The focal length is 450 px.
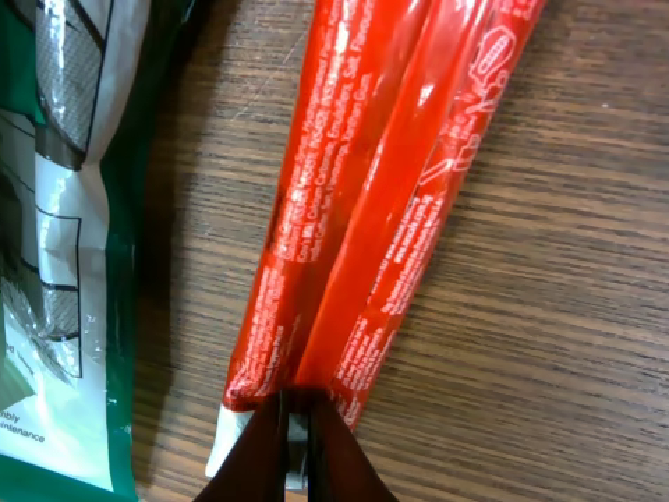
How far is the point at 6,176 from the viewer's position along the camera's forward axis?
0.242ft

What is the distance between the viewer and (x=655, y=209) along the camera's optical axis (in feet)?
0.232

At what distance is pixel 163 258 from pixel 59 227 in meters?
0.026

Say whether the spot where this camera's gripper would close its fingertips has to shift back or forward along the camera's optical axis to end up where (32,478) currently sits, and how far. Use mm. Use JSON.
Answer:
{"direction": "forward", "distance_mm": 30}

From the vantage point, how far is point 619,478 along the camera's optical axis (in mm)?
95

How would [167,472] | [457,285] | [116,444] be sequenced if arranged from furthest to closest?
[167,472] → [116,444] → [457,285]

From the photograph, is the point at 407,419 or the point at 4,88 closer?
the point at 4,88

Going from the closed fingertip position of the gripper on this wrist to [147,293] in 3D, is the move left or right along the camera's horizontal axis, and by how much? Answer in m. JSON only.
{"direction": "left", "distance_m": 0.034}

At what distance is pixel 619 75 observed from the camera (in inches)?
2.52

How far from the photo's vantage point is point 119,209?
0.074 metres

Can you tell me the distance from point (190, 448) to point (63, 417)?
0.112 feet

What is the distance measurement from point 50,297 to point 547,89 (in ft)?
0.285

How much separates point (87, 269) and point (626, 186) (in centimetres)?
8.7

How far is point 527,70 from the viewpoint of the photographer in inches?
2.57

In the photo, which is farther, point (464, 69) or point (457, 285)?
point (457, 285)

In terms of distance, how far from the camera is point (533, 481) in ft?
0.327

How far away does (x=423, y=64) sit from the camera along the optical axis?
0.197 feet

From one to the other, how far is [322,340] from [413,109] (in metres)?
0.042

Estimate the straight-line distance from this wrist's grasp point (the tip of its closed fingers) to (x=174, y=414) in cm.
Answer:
4.0

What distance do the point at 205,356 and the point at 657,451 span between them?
92 millimetres

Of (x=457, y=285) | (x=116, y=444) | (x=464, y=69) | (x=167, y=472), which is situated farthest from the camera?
(x=167, y=472)

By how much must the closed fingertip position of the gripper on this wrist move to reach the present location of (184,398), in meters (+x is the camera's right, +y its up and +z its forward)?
(-0.030, -0.002, 0.016)

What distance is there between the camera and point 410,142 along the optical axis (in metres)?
0.065

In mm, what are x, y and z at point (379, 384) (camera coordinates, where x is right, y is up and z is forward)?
(9, -28, 96)

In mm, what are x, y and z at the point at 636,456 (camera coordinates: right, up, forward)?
(58, -40, 91)

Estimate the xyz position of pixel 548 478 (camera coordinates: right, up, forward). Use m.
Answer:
(0.045, -0.048, 0.098)

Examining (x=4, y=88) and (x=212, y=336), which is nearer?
(x=4, y=88)
